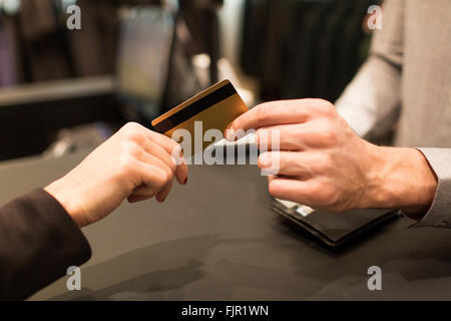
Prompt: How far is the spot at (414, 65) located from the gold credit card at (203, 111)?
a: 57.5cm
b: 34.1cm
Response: b

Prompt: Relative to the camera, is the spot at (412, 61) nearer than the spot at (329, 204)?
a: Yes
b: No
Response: b

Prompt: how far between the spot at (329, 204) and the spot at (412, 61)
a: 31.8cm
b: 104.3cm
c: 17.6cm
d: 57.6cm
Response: a

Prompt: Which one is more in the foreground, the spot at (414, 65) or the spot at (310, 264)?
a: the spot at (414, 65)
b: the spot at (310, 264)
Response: b

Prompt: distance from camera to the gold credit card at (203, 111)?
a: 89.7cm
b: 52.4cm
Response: b

